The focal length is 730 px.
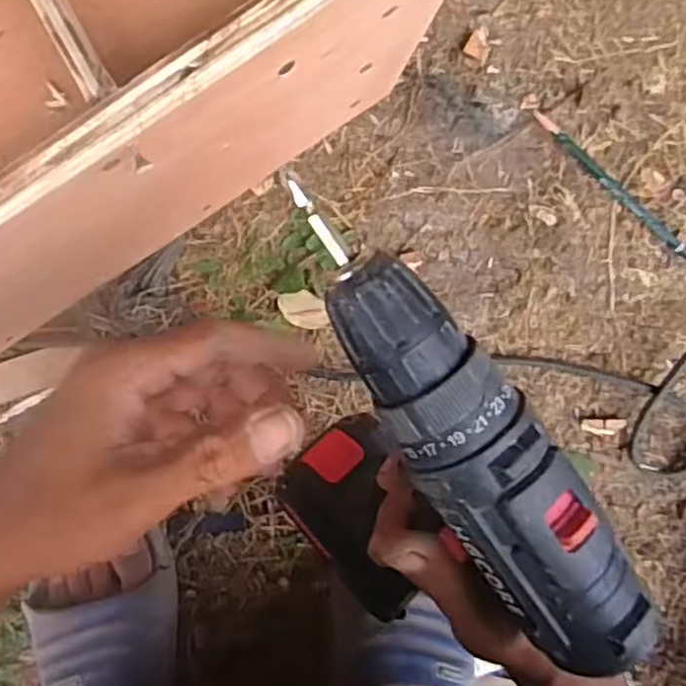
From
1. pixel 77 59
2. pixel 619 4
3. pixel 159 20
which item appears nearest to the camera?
pixel 77 59

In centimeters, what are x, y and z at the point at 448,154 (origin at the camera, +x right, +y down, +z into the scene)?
(7.6, -14.0, 55.4)

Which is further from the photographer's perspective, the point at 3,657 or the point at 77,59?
the point at 3,657

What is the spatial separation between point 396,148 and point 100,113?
0.334 metres

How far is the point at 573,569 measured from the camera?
10.19 inches

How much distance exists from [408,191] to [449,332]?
31.9 centimetres

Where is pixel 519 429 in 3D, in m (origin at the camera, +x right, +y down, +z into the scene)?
(0.058, 0.029, 0.253)

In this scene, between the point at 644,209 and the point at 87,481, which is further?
the point at 644,209

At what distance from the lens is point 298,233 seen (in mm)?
550

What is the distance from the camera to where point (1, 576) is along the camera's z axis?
25.7cm

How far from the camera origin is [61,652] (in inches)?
20.80

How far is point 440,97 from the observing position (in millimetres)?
538

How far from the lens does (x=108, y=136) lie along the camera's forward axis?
25.0 centimetres

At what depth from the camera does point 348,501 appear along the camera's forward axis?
0.415m

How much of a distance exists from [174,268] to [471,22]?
287 millimetres

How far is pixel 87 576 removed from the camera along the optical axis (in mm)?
543

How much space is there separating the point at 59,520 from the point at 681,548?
0.534m

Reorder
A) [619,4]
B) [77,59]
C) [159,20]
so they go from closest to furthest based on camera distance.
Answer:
[77,59] < [159,20] < [619,4]

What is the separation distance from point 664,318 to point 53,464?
0.488 meters

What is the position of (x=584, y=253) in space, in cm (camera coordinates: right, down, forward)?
(17.9, -6.8, 57.1)

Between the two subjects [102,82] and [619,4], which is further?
[619,4]

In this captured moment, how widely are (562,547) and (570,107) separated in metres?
0.405

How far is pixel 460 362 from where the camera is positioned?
0.817ft
